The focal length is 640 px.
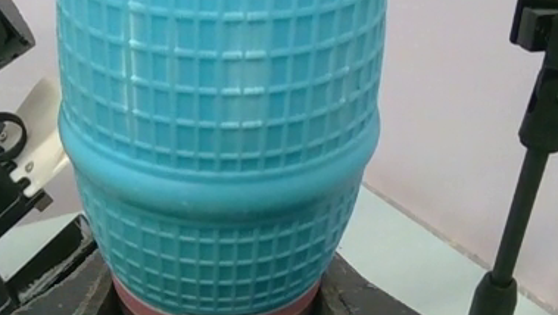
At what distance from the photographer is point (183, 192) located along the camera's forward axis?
7.0cm

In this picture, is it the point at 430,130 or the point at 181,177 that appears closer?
the point at 181,177

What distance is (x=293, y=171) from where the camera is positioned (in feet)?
0.23

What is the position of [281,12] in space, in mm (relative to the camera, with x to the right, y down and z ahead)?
(0, -14, 62)

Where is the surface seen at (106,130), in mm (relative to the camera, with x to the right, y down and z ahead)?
(-19, -3, 69)

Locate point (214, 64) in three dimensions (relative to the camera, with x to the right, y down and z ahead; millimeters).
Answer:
(-7, -9, 63)

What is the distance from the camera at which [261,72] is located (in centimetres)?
6.4

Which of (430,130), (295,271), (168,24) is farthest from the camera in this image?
(430,130)

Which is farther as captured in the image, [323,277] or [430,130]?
[430,130]

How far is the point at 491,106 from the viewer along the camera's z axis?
2.101ft

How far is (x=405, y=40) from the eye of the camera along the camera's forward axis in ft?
2.35

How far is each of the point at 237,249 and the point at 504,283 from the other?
347mm

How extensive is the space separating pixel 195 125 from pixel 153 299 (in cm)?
3.3

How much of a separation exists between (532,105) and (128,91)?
1.034ft

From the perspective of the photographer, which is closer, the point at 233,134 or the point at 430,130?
the point at 233,134

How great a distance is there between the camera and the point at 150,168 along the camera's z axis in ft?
0.23

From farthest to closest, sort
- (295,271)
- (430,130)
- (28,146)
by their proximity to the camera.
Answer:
(430,130), (28,146), (295,271)

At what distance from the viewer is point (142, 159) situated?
69 millimetres

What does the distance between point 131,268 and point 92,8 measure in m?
0.04

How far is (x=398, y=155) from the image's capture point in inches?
29.93

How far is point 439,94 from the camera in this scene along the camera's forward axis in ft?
2.27

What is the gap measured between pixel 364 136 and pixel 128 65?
3.0 cm
